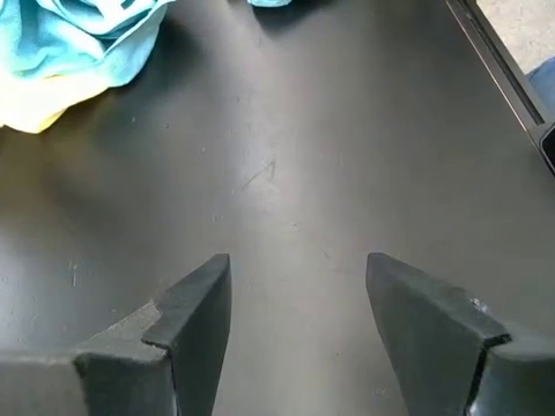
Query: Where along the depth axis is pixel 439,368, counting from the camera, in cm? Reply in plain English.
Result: Pixel 439,368 is at a depth of 7.0 centimeters.
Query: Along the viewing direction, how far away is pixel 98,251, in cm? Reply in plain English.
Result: In this image, the depth of pixel 98,251 is roughly 34.1 centimeters.
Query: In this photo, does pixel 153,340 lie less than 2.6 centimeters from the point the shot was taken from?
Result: no
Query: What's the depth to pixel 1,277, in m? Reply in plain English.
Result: The range from the camera to pixel 1,277 is 0.363 meters.
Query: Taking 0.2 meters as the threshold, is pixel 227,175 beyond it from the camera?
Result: yes
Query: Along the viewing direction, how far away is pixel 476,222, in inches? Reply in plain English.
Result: The depth of pixel 476,222 is 10.3 inches.
